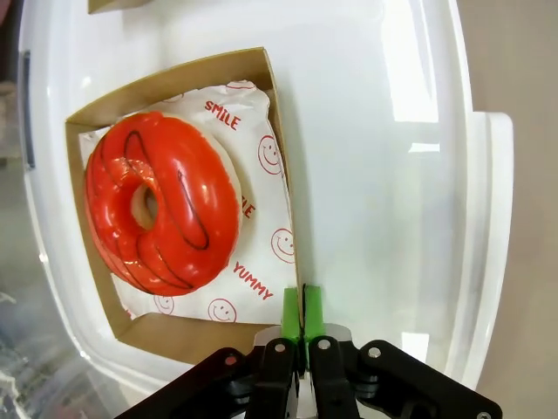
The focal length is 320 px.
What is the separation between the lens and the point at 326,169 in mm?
138

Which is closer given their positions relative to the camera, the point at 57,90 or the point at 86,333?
the point at 57,90

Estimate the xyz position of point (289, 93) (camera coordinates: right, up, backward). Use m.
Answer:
(0.005, 0.054, -0.135)

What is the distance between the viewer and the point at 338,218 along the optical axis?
0.141m

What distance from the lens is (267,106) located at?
132mm

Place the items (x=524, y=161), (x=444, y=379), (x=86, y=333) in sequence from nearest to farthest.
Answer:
(x=444, y=379)
(x=524, y=161)
(x=86, y=333)

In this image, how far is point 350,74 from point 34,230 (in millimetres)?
255

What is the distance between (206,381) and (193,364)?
8.1 cm

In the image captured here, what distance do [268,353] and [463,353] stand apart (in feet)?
0.296

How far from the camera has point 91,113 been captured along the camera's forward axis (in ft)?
0.497

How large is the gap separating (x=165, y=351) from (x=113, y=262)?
0.062 metres

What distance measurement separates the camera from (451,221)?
12.2 cm

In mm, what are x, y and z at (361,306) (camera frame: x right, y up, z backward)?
(41, -46, -149)

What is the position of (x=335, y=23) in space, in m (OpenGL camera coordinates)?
(0.025, 0.084, -0.121)

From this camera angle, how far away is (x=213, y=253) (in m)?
0.132

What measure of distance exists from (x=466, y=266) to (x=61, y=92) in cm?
27.8

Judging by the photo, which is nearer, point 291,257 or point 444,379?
point 444,379

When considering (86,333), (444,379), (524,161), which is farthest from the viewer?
(86,333)

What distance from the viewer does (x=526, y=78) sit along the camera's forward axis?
10.2 cm

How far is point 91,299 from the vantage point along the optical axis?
0.756 feet

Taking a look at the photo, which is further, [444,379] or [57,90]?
[57,90]

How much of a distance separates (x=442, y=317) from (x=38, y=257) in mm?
291

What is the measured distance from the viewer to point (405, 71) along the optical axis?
0.378ft
